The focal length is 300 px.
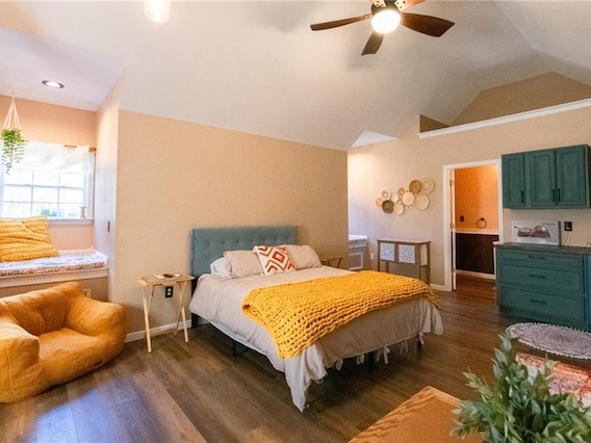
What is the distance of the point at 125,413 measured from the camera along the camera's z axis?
2012 millimetres

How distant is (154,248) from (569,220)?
532 centimetres

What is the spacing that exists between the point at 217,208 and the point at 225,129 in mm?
1033

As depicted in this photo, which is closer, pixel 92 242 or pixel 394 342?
pixel 394 342

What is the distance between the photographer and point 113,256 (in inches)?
125

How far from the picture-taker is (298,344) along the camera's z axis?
6.50 feet

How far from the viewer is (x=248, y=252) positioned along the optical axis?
141 inches

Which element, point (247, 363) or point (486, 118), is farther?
point (486, 118)

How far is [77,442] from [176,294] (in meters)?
1.84

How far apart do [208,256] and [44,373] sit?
1.79m

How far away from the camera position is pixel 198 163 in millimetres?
3680

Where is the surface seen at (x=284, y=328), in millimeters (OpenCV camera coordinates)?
(-76, 743, 2086)

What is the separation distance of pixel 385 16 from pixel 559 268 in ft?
11.5

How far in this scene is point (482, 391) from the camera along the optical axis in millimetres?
792

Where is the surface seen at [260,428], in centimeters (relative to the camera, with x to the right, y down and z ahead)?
(-22, 130, 187)

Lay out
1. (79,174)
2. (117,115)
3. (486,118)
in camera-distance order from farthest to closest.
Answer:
(486,118) → (79,174) → (117,115)

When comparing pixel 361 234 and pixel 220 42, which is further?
pixel 361 234

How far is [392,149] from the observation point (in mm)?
5966

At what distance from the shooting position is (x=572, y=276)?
3.48 m

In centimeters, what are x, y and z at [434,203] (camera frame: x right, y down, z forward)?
(249, -32, 536)

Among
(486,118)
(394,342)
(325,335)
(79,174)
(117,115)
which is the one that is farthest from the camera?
(486,118)

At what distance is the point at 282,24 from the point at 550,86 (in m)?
4.70

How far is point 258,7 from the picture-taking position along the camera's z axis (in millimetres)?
2722
